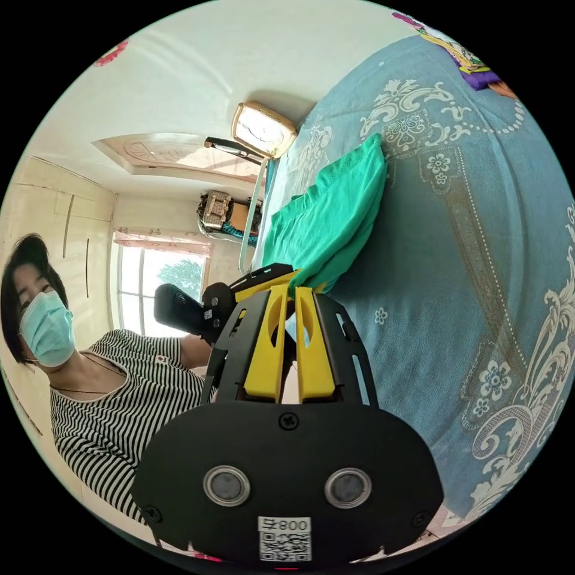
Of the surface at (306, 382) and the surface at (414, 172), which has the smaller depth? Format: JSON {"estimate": "surface at (306, 382)"}
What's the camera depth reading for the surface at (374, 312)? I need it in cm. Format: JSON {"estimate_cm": 22.9}
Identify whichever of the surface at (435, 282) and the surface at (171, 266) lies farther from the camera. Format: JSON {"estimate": "surface at (171, 266)"}
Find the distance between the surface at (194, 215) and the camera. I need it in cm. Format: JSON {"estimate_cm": 252.5}
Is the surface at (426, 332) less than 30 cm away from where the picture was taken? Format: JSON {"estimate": true}
